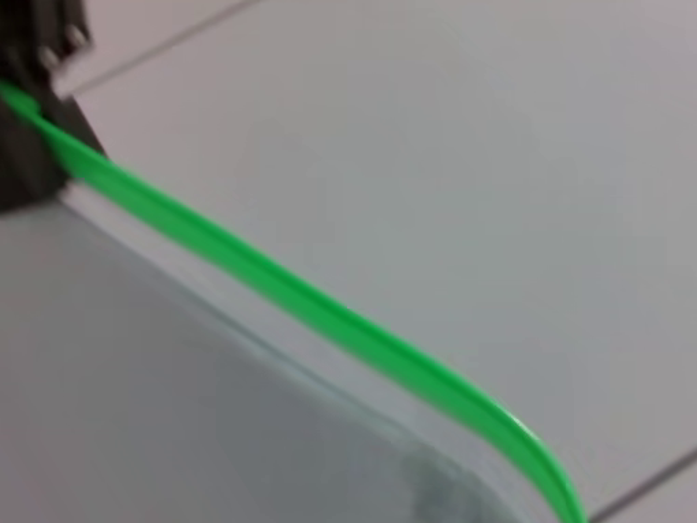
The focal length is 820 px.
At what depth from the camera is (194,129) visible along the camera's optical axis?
47.6 centimetres

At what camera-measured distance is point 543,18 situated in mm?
491

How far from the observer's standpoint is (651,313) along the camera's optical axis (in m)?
0.42

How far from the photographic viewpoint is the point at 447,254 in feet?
1.45

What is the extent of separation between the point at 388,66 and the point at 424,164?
6.9 centimetres

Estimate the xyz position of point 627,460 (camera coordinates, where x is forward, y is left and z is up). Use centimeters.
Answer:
(39.7, -13.3, -9.5)

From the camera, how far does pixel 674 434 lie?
39.9cm

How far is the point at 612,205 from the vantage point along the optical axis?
44.2 centimetres

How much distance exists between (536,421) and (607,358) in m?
0.05

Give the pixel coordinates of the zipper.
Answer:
(321, 310)

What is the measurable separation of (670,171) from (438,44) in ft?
0.50

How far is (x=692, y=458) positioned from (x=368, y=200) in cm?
20.7

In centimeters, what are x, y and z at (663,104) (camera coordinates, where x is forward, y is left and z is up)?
(46.2, -17.6, 8.8)

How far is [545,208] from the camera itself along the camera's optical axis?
44.5 cm

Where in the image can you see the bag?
(116, 434)

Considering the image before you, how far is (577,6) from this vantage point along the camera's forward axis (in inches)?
19.41
